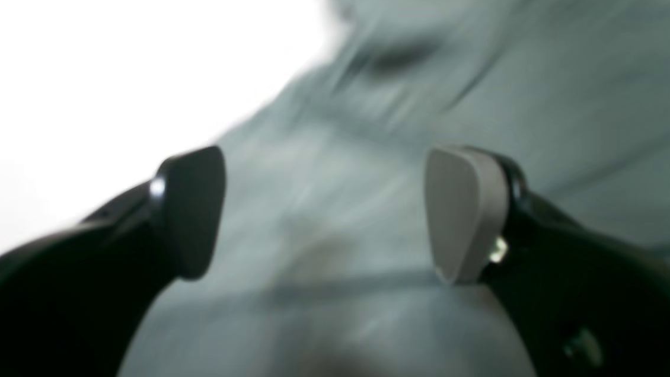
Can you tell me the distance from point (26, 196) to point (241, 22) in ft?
0.660

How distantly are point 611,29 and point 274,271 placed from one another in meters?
0.246

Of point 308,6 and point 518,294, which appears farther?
point 308,6

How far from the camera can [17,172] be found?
232mm

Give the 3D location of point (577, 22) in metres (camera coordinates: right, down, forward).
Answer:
(0.145, -0.100, 0.193)

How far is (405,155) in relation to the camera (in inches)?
7.71

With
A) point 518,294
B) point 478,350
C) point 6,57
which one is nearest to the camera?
point 518,294

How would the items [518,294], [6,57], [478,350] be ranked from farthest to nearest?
[6,57]
[478,350]
[518,294]

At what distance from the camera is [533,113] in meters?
0.189

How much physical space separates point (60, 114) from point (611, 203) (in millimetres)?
365

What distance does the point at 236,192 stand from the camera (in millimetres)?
206

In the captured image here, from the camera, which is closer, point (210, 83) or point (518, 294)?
point (518, 294)

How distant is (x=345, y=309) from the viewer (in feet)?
0.619

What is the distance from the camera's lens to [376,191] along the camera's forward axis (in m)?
0.195

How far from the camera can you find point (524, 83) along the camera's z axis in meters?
0.193

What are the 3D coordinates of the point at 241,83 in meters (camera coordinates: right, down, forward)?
(-0.063, -0.071, 0.215)

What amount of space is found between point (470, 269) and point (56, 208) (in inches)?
10.66

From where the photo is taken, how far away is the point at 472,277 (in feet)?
0.275

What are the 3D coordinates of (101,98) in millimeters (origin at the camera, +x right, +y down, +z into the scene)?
(-170, -65, 229)

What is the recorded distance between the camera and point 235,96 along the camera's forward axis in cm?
21.4

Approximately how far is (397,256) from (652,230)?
0.442ft

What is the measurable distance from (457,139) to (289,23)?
13.5 centimetres

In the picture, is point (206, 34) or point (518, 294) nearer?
point (518, 294)
